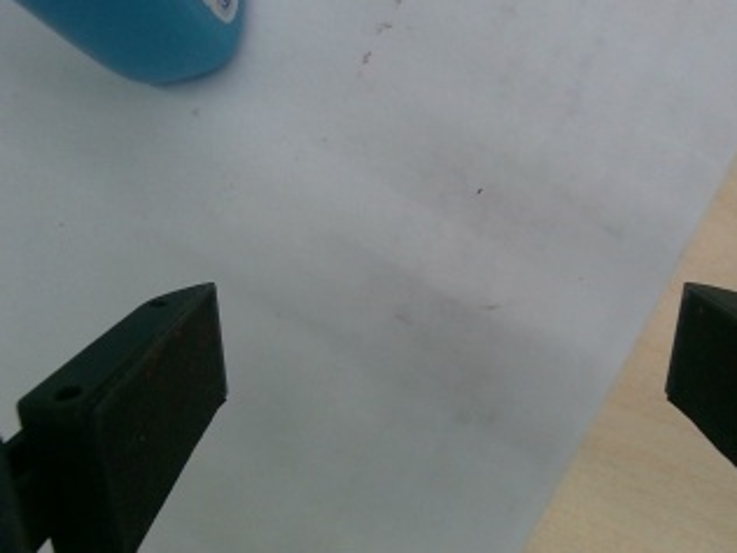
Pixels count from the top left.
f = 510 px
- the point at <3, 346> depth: 172 mm
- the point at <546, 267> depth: 155 mm
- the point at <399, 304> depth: 159 mm
